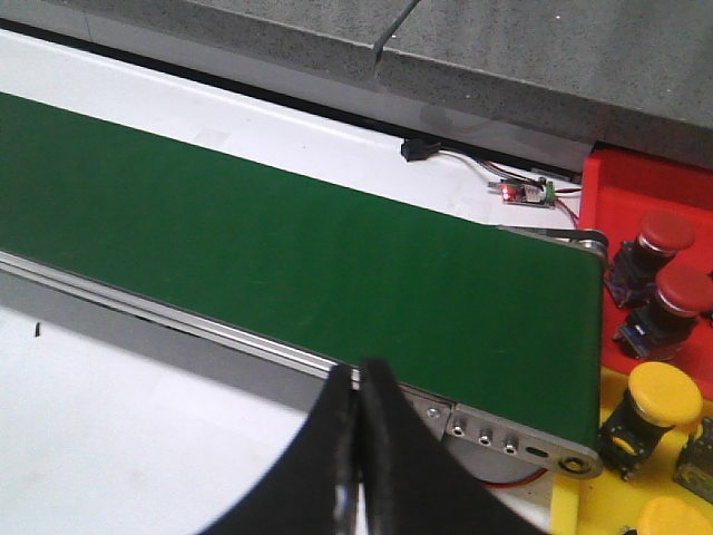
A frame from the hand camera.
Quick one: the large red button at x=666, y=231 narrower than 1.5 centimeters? No.
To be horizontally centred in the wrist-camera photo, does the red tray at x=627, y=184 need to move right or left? Left.
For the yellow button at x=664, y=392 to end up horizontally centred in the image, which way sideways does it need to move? Left.
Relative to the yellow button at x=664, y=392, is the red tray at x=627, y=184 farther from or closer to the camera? Farther.
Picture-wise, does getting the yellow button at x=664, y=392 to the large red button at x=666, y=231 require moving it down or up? Up.
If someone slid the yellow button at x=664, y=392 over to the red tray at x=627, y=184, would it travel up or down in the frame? Up.
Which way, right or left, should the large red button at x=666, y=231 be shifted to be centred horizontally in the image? Left.
